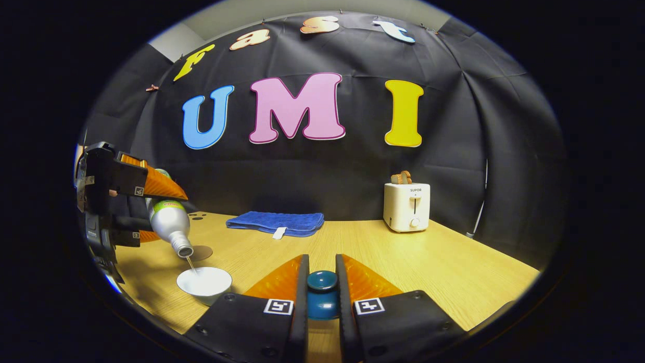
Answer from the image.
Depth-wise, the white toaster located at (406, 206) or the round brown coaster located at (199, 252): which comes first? The round brown coaster sits closer.
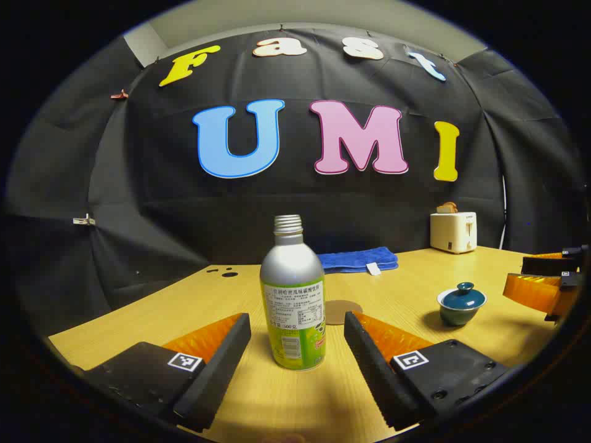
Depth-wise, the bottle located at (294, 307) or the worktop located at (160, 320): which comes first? The bottle sits closer.
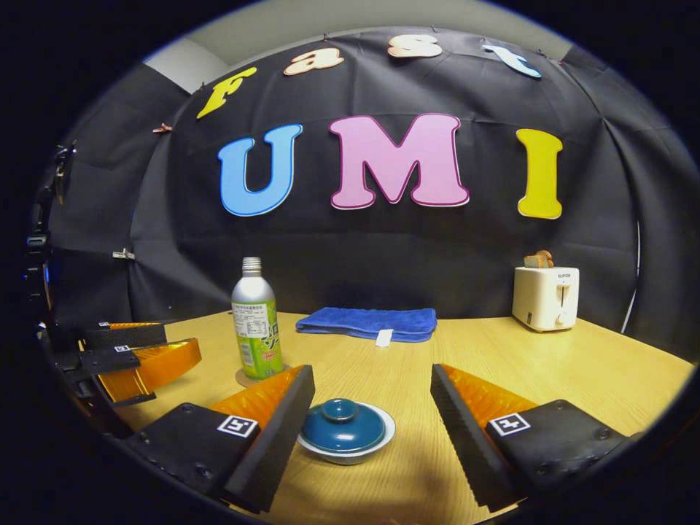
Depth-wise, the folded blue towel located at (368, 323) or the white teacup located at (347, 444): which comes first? The white teacup sits closer.
